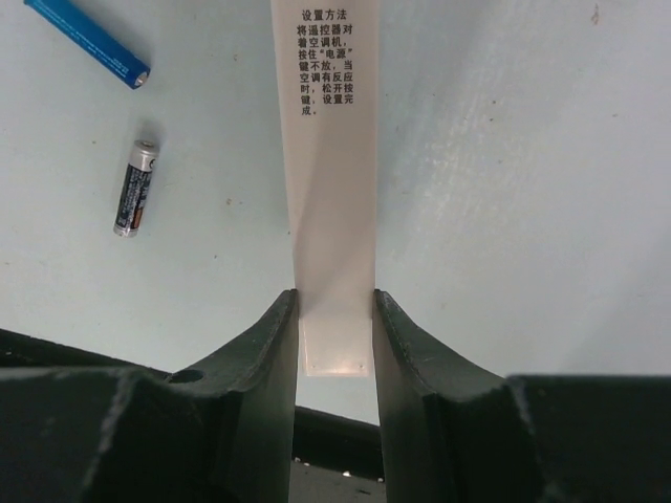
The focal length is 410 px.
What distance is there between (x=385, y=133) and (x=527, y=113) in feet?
0.17

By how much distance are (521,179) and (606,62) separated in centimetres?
4.8

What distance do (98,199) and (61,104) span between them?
0.04m

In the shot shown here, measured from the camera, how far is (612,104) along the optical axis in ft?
0.49

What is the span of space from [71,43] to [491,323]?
8.28 inches

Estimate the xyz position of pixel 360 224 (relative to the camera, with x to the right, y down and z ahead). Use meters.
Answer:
(0.007, -0.010, 0.135)

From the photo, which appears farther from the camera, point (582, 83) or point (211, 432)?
point (582, 83)

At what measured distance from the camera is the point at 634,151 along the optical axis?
15.5 cm

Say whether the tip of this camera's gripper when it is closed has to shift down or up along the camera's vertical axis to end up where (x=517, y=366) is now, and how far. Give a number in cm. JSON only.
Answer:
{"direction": "down", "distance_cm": 3.9}

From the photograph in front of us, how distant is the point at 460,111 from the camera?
0.15 metres

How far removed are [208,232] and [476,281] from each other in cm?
12.3

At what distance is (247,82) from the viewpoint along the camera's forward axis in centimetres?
15.5

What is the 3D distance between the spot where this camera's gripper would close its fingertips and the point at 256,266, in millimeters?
56

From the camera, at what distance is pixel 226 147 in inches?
6.55

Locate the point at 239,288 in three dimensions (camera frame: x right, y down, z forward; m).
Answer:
(-0.048, 0.017, 0.196)

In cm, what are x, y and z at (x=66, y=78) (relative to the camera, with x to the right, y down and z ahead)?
(-10.7, -6.9, 15.9)

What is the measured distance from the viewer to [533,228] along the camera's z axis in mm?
172

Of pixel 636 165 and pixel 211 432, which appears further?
pixel 636 165

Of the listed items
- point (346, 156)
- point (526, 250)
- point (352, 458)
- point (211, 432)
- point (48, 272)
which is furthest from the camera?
point (352, 458)

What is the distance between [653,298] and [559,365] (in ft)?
0.17

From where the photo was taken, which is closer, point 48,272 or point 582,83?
point 582,83

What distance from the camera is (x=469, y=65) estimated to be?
5.78 inches

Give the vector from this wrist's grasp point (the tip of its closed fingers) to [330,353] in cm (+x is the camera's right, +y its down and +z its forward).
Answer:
(-0.2, 2.2, 0.9)

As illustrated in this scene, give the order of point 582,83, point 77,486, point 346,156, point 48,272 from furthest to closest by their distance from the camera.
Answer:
point 48,272, point 582,83, point 346,156, point 77,486

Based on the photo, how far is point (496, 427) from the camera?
1.45 inches

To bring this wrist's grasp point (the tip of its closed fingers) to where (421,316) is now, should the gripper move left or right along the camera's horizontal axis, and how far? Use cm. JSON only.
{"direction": "right", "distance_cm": 4.0}

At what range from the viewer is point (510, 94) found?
0.492 ft
